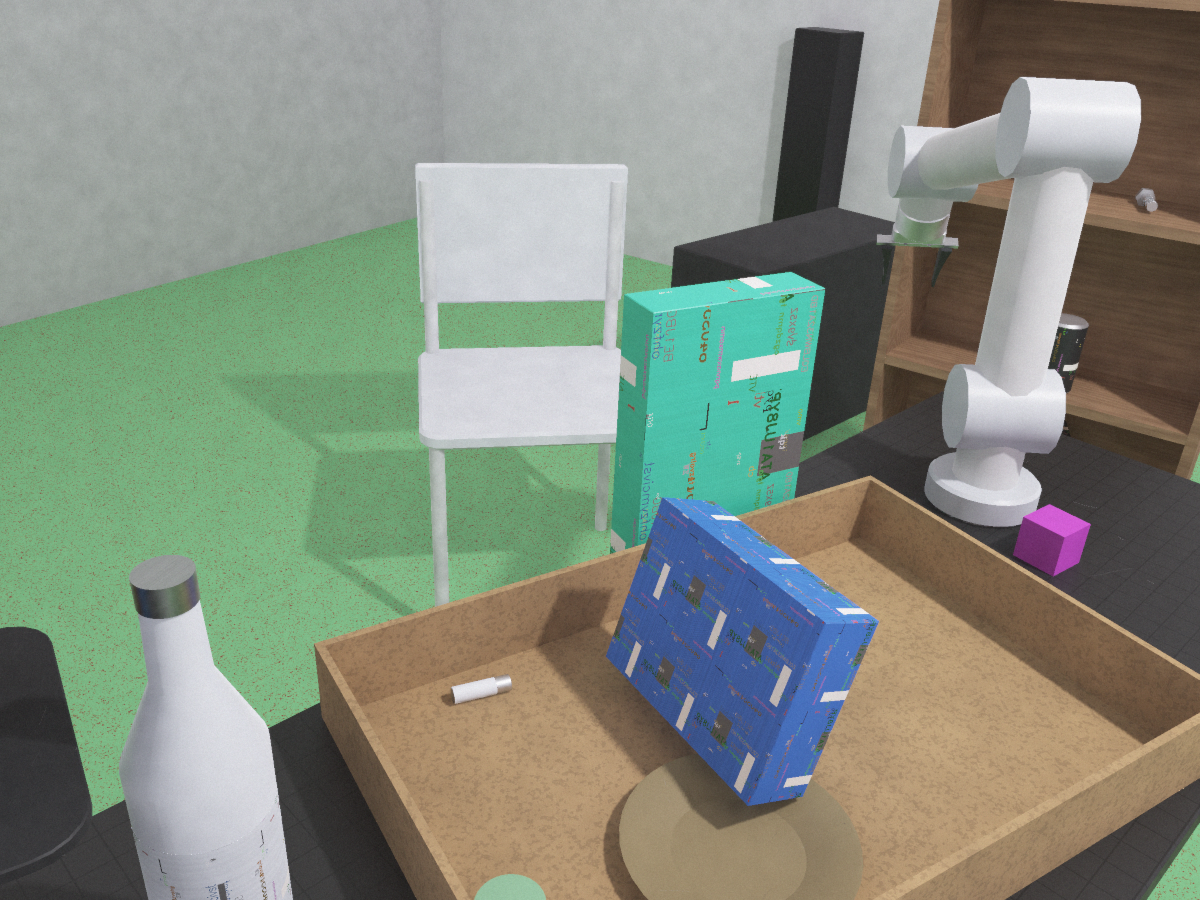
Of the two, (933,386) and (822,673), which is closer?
(822,673)

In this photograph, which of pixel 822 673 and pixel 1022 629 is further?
pixel 1022 629

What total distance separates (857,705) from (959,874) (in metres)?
0.231

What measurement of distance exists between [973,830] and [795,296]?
46.9 cm

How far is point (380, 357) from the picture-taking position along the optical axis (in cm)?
331.6

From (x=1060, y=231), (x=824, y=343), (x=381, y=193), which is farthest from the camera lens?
(x=381, y=193)

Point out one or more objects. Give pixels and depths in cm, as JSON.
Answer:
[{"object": "plate", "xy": [735, 841], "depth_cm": 73.8}, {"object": "battery", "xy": [481, 688], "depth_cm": 86.0}]

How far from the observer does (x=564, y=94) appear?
170.32 inches

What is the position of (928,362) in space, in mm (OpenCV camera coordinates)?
(575, -153, 1803)

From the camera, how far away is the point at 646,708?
2.834ft

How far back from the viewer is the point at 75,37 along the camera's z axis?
3.329 metres

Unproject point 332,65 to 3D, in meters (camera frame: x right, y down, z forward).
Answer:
(-1.085, -1.560, 4.176)

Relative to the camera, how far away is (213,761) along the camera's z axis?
52.3 centimetres

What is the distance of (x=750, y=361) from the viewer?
95.0cm

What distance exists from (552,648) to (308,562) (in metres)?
1.473

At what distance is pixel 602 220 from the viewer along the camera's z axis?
2.104 meters

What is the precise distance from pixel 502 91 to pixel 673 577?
4.087 meters

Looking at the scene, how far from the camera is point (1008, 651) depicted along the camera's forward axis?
0.953m
